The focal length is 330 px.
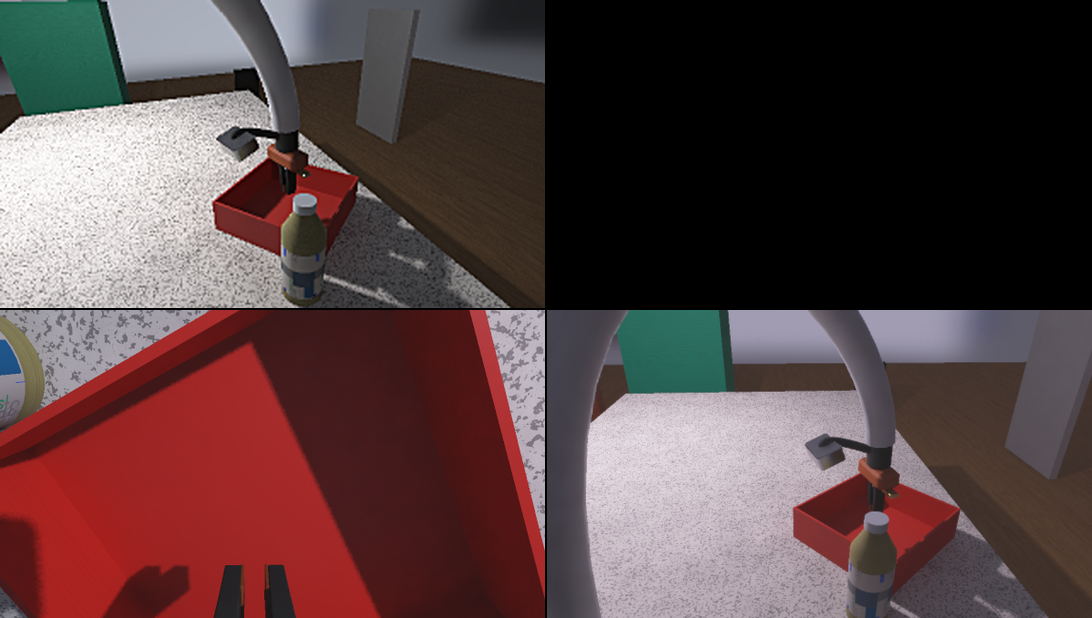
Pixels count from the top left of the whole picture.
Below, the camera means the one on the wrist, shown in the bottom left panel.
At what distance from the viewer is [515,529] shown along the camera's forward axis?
134mm

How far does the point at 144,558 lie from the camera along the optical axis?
20.0cm

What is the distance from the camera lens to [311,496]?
18.7cm

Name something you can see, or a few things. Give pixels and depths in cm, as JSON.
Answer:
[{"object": "bin", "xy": [291, 472], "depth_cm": 18.2}]

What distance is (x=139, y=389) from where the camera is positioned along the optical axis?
0.546 ft

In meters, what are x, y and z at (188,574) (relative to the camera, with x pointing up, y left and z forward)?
(-0.072, 0.054, 0.204)

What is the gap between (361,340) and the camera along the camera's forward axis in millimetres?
160

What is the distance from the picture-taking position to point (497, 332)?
6.43 inches

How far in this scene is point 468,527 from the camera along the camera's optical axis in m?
0.185

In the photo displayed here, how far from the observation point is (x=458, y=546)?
198 mm

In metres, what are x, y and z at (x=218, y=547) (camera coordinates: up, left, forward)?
(-0.052, 0.034, 0.198)

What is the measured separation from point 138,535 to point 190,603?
2.33 inches
